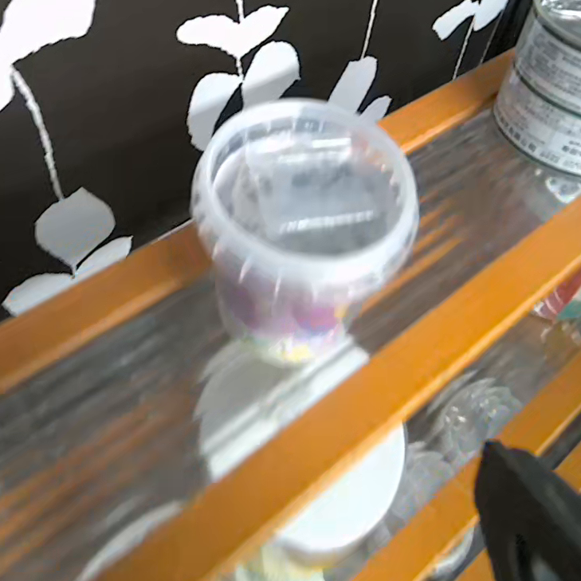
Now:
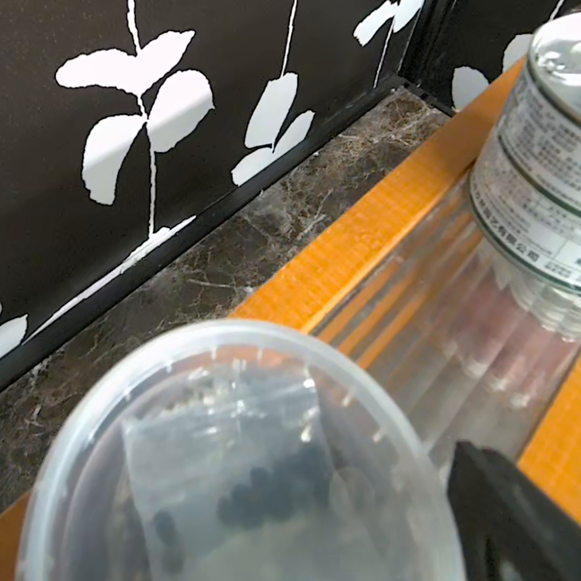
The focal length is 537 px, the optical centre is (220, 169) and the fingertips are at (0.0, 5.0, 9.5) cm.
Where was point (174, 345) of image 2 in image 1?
[271, 110]
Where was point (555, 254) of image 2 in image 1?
[547, 143]
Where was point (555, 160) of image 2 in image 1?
[545, 68]
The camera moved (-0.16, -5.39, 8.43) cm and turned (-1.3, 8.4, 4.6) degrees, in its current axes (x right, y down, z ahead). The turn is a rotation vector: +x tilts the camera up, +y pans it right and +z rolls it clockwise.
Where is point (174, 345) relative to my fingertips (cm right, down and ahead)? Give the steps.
In image 1: (271, 110)
Lens distortion: small
Corrected for the turn = (271, 110) rotated by (1.3, -8.4, -4.6) degrees = (187, 97)
Parallax in y = 97 - 345 = -248 px
Pixels from centre = 97 - 169 = -72 px
Depth = (focal length × move down - pixels from centre × move ahead) / parallax = (537 × (-5.39) - (-72) × 8.43) / (-248) = (-2894.43 - (-606.96)) / (-248) = -2287.47 / (-248) = 9.2 cm
Right of the camera ≈ -0.8 cm
Down from the camera ≈ 2.8 cm
From the fingertips = (right, down, depth) - fingertips = (-0.8, 2.8, 9.2) - (0.0, 5.0, 9.5) = (-0.8, -2.2, -0.3) cm
Is that point where the fingertips would close? no
